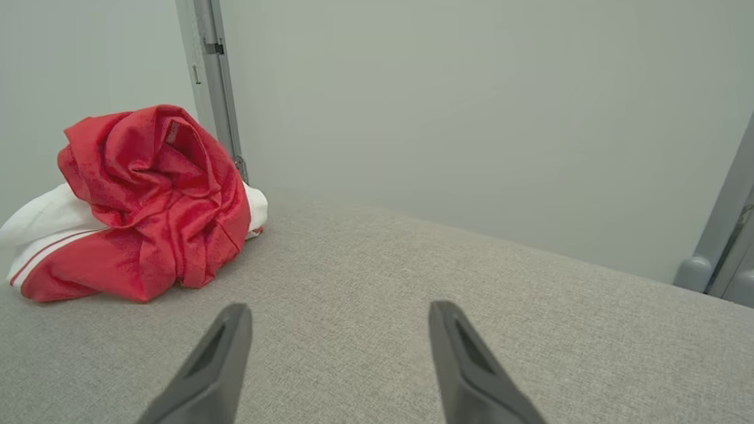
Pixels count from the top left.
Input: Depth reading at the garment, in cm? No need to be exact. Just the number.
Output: 38
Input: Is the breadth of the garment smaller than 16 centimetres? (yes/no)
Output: no
